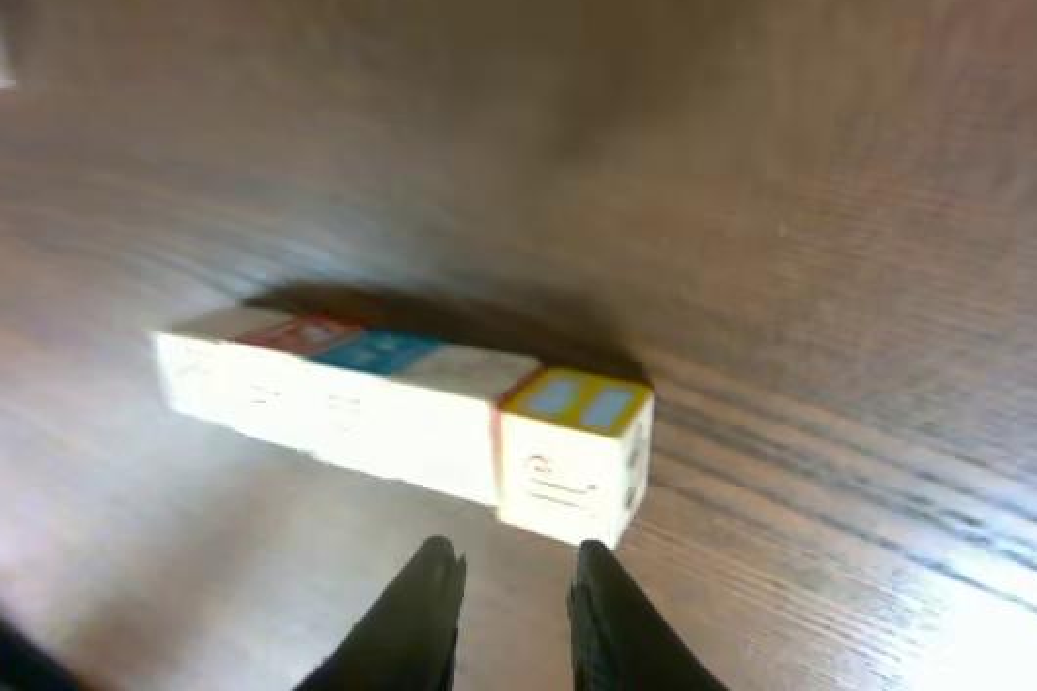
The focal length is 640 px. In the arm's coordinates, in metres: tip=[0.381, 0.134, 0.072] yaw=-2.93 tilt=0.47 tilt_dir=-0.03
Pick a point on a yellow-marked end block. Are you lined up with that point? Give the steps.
Yellow-marked end block: pixel (576, 417)
Going straight down, the gripper lands at: (621, 423)
Gap right in the picture ≈ -0.010 m
Gap up in the picture ≈ -0.001 m
Picture right, in the arm's axes = (cos(yaw), sin(yaw)) = (cos(-2.93), sin(-2.93)) = (-0.978, -0.210)
Picture up, in the arm's axes = (-sin(yaw), cos(yaw)) = (0.210, -0.978)
Move = gap right × picture right + gap up × picture up = -0.010 × (-0.978, -0.210) + (-0.001) × (0.210, -0.978) = (0.010, 0.003) m
Target = tip + move = (0.381, 0.134) + (0.010, 0.003) = (0.391, 0.137) m
Length of the move = √(0.010² + 0.003²) = 0.010 m
Lined up (within 0.02 m)? 0.010 < 0.02, so yes
